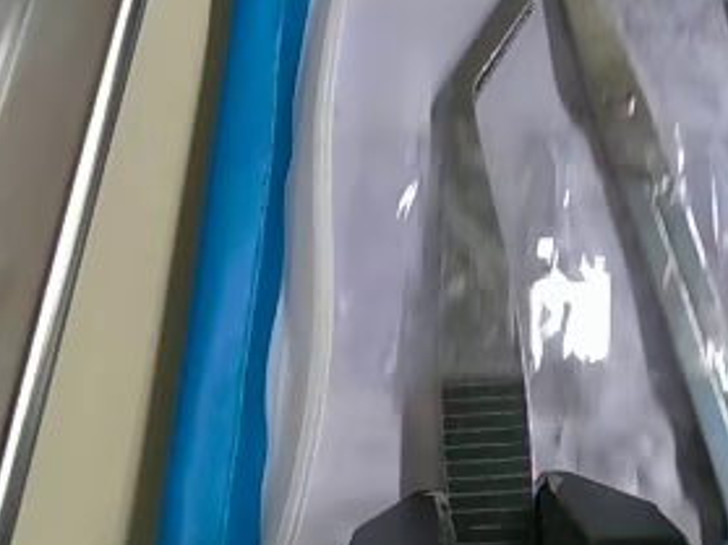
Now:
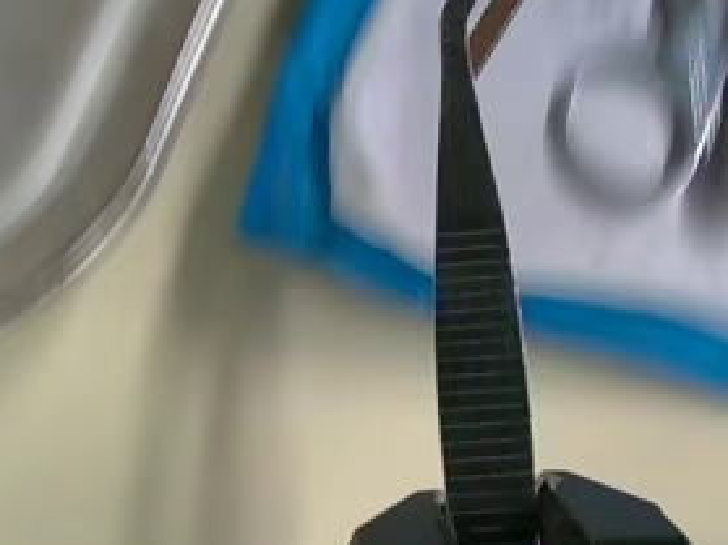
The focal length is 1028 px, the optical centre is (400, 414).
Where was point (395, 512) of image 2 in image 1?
on the gripper
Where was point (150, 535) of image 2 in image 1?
out of view
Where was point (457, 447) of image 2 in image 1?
on the gripper
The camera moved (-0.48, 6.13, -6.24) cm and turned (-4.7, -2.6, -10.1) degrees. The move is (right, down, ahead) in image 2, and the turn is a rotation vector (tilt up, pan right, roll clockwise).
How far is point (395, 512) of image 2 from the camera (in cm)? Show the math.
Match in image 1: it moves with the camera, so can't triangulate
Depth ≈ 9.0 cm
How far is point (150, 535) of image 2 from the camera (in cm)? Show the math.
Match in image 1: out of view, so can't triangulate
Depth ≈ 15.9 cm
